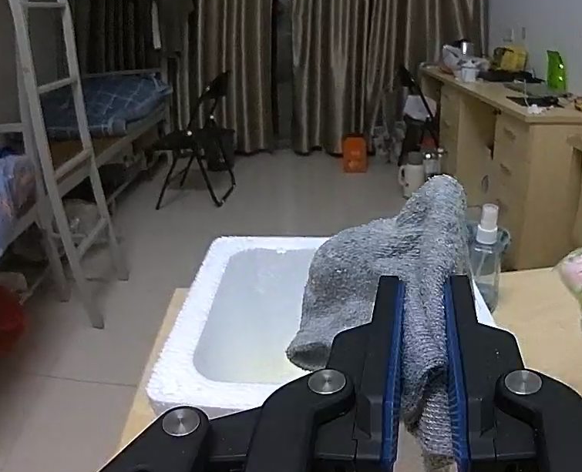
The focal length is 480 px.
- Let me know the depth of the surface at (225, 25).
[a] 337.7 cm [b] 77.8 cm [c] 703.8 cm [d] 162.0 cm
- a
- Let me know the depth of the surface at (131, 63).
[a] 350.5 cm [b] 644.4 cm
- a
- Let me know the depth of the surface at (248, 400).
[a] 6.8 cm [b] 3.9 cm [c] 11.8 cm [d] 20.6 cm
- d
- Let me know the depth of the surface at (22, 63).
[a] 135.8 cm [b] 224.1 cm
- a
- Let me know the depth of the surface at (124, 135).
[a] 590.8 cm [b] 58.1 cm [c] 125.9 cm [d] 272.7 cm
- d
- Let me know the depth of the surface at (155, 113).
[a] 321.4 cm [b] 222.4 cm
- a
